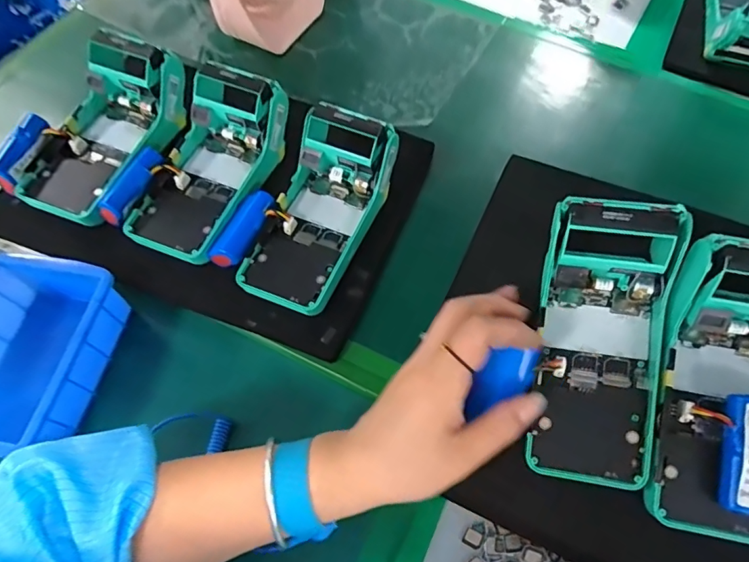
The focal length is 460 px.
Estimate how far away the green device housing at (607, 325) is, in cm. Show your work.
Endpoints: (626, 201), (576, 481)
Real span ≈ 17.9 cm
Span in pixels = sqrt((626 - 576)^2 + (481 - 201)^2) = 284 px
Distance = focal length * real span / span in pixels = 460 * 17.9 / 284 = 29.0 cm
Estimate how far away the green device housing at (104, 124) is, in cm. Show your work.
Endpoints: (154, 45), (62, 218)
Real span ≈ 17.5 cm
Span in pixels = sqrt((154 - 62)^2 + (218 - 45)^2) = 196 px
Distance = focal length * real span / span in pixels = 460 * 17.5 / 196 = 41.1 cm
